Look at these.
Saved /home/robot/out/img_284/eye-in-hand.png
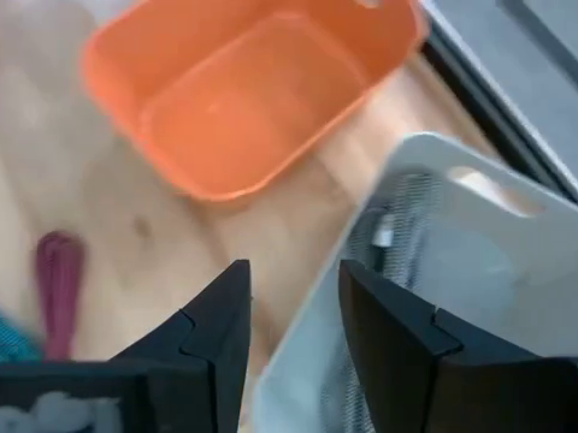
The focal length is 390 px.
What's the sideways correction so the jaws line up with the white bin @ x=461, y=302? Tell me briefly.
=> 12.7 centimetres right, approximately.
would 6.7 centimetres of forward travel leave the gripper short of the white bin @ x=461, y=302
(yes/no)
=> yes
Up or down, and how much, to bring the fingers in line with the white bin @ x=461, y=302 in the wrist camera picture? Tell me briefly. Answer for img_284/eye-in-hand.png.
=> Should be 9.9 centimetres down.
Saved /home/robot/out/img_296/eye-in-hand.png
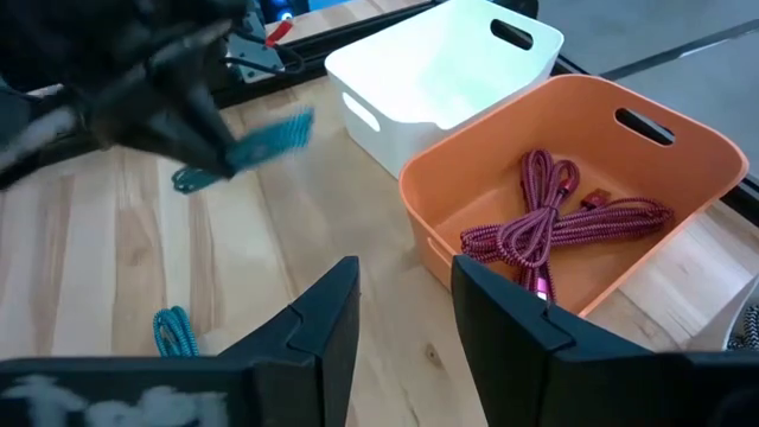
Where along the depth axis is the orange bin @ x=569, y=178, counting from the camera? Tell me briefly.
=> It's roughly 32.7 centimetres from the lens.
